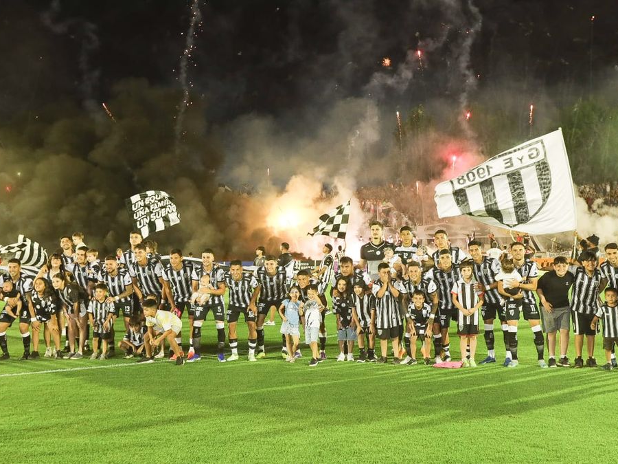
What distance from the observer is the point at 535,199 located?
781cm

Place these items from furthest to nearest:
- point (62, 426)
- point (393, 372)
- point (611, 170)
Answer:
point (611, 170), point (393, 372), point (62, 426)

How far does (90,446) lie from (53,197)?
31.6m

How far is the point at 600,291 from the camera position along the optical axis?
7503mm

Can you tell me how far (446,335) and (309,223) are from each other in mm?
32015

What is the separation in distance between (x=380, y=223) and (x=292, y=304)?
2.01 metres

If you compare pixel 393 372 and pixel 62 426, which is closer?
pixel 62 426

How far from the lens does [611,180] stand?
45410 mm

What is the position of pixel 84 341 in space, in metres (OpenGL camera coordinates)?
(-3.81, -1.87, -9.48)

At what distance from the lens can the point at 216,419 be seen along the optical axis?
5305 mm

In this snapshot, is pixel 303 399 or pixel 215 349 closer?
pixel 303 399

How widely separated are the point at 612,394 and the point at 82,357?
25.6 ft

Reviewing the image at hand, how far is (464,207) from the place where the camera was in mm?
8705

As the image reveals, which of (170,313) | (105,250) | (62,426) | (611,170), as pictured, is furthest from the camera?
(611,170)

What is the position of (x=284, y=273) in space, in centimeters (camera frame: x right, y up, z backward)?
(-41, -71, -939)

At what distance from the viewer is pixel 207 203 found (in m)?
35.7

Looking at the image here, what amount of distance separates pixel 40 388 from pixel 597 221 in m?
42.4

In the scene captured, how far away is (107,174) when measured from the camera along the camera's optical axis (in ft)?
110

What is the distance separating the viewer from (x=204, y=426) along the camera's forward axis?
5080mm

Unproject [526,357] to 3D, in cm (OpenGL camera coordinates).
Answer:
(343, -197, -859)

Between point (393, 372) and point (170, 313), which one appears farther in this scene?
point (170, 313)

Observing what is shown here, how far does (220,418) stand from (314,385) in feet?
5.51

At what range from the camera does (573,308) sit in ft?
25.3
